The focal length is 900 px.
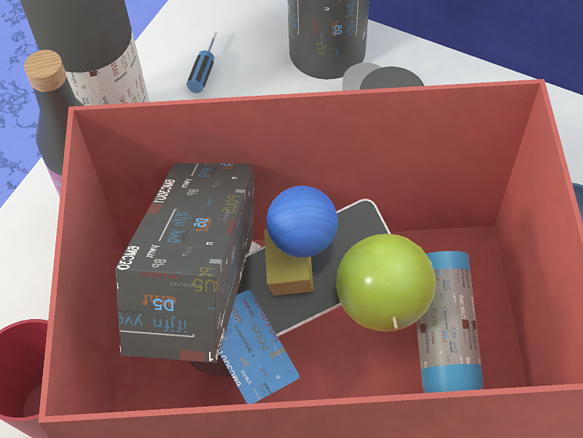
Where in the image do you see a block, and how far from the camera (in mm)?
[286, 271], 733 mm

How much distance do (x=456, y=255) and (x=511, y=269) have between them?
11.0cm

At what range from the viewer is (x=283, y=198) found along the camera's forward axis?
70.1cm

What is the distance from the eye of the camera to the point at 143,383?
32.42 inches

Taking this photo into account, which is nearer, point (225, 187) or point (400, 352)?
point (225, 187)

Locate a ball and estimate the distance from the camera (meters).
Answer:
(302, 221), 0.689 meters

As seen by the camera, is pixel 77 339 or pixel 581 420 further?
pixel 77 339

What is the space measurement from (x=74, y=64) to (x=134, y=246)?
248 millimetres

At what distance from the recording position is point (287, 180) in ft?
2.676

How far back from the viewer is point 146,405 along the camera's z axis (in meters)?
0.812

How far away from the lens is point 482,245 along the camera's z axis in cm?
89.2

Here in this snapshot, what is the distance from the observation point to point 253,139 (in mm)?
761

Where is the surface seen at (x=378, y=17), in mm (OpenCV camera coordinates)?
(114, -263, 1182)

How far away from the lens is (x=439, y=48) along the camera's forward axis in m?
1.034

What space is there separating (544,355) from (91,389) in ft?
1.224

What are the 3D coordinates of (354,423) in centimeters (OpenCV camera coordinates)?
(4.3, 13.9, 61.5)

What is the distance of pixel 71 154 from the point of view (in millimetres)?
701

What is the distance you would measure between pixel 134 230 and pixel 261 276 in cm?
16.7

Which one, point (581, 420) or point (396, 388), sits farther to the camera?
point (396, 388)
